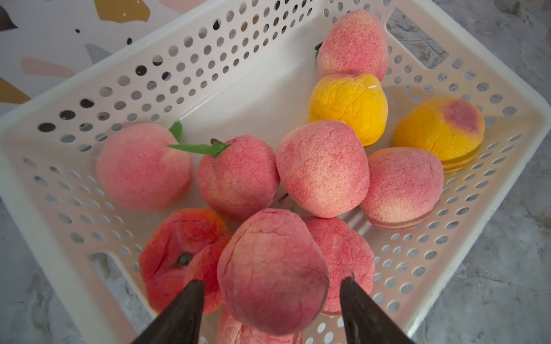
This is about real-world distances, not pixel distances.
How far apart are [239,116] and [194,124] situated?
0.05 meters

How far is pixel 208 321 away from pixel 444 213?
211mm

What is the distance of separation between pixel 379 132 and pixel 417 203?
0.06 meters

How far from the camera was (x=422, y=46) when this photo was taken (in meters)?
0.27

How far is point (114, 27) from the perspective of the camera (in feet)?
0.57

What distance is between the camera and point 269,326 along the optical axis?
81 millimetres

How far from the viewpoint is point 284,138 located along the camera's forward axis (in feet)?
0.49

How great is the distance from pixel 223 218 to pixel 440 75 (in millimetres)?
245

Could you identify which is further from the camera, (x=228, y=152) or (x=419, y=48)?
(x=419, y=48)

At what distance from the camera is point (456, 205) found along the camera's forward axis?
151mm

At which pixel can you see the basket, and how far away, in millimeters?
[75,213], 143 millimeters

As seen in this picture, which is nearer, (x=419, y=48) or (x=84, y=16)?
(x=84, y=16)

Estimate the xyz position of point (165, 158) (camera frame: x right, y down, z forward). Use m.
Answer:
(-0.082, -0.014, 0.150)

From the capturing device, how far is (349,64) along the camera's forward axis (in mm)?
181

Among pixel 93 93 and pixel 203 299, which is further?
pixel 93 93

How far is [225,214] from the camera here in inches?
5.86

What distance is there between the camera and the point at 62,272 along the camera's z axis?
0.11 meters

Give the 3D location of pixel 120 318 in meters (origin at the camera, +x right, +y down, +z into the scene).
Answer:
(-0.091, 0.078, 0.116)
